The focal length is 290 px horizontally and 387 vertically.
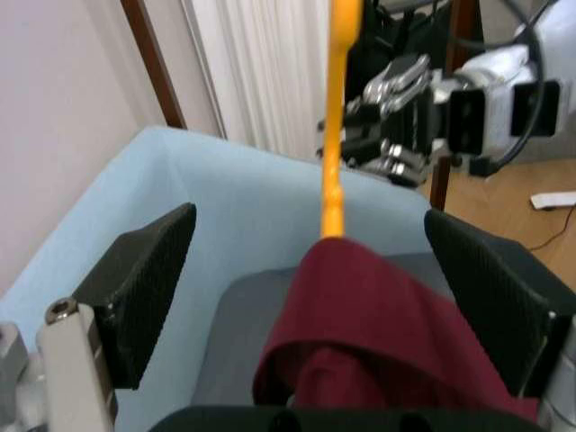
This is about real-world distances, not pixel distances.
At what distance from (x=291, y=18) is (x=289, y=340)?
1006 millimetres

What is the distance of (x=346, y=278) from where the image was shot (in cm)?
13.1

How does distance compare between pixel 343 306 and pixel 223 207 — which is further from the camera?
pixel 223 207

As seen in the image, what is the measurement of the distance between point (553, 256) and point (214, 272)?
1233 millimetres

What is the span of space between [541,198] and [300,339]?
156.7 cm

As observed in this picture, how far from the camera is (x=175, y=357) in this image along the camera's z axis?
64.8 centimetres

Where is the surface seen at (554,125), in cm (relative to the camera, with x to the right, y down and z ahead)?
(24.5, -6.2, 26.5)

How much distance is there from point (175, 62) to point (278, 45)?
1.184 feet

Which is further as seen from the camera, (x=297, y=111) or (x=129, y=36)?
(x=297, y=111)

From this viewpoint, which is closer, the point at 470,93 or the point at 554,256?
the point at 470,93

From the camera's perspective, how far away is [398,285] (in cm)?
13.5

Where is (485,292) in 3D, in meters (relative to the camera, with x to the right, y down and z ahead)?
(0.063, 0.018, 0.091)

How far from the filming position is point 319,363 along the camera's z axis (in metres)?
0.118

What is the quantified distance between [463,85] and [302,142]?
3.374ft

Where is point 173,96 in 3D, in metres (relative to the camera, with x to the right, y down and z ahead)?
(-0.291, -0.233, 0.756)

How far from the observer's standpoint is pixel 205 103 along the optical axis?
1204mm

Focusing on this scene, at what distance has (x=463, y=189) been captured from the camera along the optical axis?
4.547 feet

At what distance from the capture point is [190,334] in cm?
70.7

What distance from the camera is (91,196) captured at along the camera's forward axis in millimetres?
560

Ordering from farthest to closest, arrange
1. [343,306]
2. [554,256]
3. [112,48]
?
[554,256], [112,48], [343,306]

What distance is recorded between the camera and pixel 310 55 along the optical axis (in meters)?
1.038

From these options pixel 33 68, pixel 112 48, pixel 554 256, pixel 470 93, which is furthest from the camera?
pixel 554 256

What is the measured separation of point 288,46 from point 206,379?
84.1 centimetres
